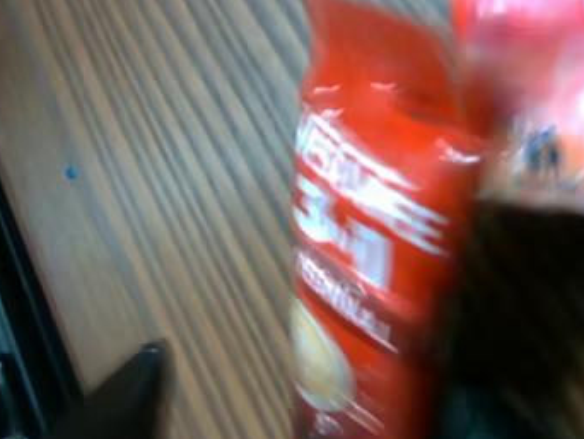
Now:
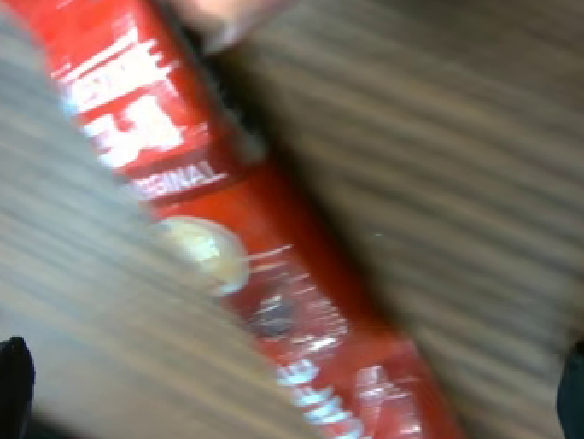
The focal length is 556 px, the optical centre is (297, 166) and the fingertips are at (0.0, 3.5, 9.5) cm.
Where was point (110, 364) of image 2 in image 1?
[140, 306]
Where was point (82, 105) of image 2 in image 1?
[309, 155]
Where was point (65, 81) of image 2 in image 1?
[312, 121]
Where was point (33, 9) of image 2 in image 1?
[334, 48]
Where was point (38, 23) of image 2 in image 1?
[330, 62]
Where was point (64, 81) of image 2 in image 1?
[311, 119]
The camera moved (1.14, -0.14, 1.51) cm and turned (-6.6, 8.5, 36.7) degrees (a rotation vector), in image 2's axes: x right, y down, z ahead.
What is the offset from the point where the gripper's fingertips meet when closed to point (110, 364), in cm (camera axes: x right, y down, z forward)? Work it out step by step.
Match in image 1: (140, 306)
Lens distortion: small
Corrected for the turn = (140, 306) rotated by (6.6, -8.5, -36.7) degrees = (157, 339)
Disparity in x = 157 - 110 = 47 px
Pixels from centre = 157 - 297 = -140 px
Depth = (focal length * move right - pixels from centre * move ahead) / disparity = (556 * 1.14 - (-140) * 1.51) / 47 = (633.84 - (-211.4)) / 47 = 845.24 / 47 = 18.0 cm
Right of the camera = (x - centre x) * depth / focal length = (110 - 297) * 18.0 / 556 = -6.1 cm
Down from the camera = (y - centre y) * depth / focal length = (364 - 166) * 18.0 / 556 = 6.4 cm
From the fingertips = (right, down, depth) - fingertips = (-6.1, 6.4, 18.0) - (0.0, 3.5, 9.5) = (-6.1, 2.9, 8.5) cm
If I closed now, would that point be between the fingertips? no
